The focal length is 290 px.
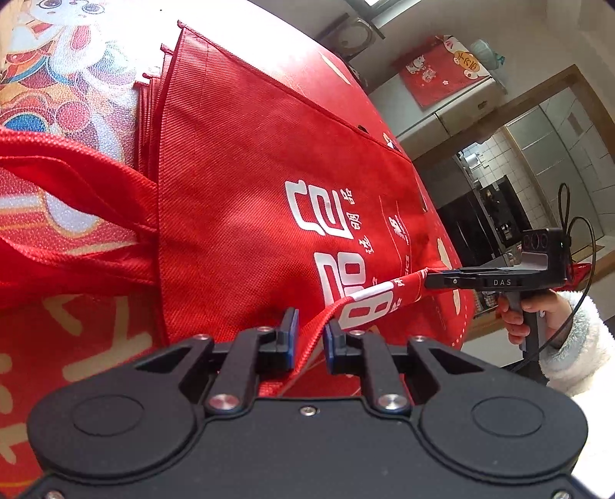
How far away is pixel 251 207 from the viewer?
0.578ft

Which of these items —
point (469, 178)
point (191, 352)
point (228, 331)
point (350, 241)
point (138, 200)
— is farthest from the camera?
point (469, 178)

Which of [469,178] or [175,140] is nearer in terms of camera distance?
[175,140]

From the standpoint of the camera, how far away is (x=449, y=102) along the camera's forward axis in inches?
59.50

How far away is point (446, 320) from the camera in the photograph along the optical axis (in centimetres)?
39.3

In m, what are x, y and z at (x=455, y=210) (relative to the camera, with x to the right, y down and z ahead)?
(1.793, -0.498, 3.162)

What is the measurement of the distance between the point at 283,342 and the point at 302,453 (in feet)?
0.203

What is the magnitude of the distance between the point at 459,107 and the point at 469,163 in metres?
2.075

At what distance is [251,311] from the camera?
14.9cm

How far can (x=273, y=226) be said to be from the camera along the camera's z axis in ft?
0.595

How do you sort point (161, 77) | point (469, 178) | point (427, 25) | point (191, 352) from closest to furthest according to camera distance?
point (191, 352)
point (161, 77)
point (427, 25)
point (469, 178)

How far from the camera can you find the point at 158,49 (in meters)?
0.177

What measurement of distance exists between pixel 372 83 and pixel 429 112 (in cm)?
50.8

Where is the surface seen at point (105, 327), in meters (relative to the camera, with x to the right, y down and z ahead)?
(-0.088, 0.034, 0.100)

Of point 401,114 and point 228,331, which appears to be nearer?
point 228,331

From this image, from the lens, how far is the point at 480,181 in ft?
11.228

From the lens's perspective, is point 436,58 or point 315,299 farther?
point 436,58

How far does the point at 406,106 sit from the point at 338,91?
4.929 feet

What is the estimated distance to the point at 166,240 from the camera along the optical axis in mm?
123

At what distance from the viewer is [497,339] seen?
2.146m

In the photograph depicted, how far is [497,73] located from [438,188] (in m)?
1.701

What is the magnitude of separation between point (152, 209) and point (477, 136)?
8.048 feet

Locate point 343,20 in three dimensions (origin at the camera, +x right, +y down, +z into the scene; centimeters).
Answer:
(20.8, -133.6, 126.6)
